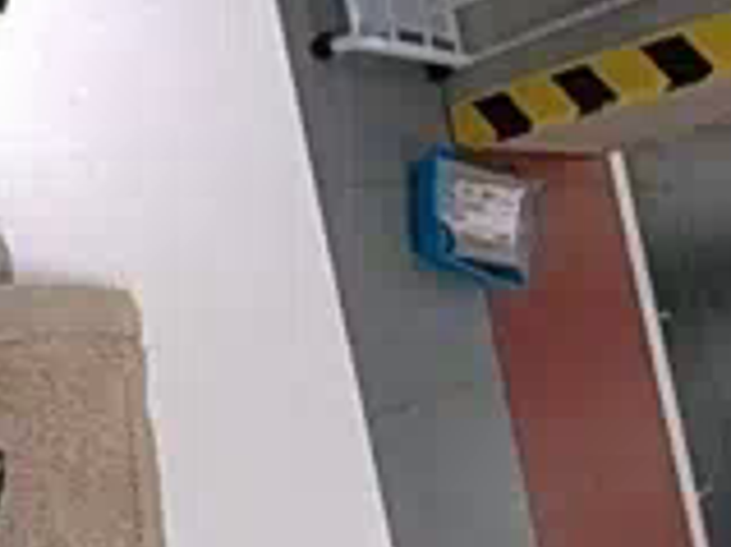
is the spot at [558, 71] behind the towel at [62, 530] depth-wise Yes.
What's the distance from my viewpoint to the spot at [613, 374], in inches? Roughly 100.7 in.
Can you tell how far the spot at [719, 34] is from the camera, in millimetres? Roughly 1759 mm.
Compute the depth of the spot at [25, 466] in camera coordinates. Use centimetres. Roughly 26.1 cm.
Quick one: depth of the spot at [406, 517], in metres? Roughly 1.734 m.
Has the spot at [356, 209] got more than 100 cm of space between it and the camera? Yes.
